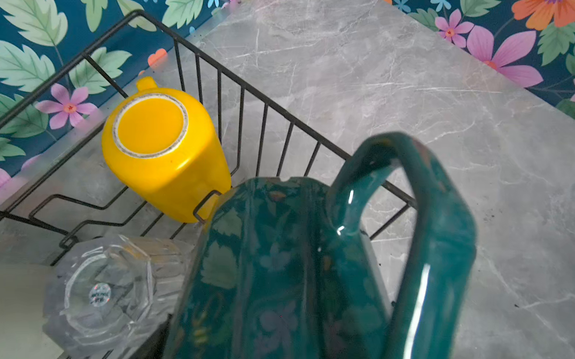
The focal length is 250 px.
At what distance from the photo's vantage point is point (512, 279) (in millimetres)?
263

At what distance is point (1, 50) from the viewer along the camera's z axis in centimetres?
24.9

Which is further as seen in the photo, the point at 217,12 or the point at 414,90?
the point at 217,12

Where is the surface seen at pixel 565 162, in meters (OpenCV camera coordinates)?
(0.347, -0.019, 0.312)

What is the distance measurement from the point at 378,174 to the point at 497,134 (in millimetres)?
357

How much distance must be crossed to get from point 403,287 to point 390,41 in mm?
408

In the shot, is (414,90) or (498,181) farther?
(414,90)

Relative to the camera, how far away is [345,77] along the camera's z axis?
1.154 ft

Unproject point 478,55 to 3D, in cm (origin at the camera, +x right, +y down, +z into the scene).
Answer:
(31.8, -19.1, 42.3)

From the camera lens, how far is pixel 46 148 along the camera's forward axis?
325 millimetres

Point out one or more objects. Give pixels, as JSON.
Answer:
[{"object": "green mug", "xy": [291, 276]}]

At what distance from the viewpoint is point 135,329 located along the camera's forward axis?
0.477 ft

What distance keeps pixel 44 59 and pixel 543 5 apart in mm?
614

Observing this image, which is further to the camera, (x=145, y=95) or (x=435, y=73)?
(x=435, y=73)

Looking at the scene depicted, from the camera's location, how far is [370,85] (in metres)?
0.35

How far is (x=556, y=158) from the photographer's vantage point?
1.029ft

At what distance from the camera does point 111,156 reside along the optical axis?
16.9 cm

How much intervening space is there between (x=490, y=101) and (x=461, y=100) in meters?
0.04
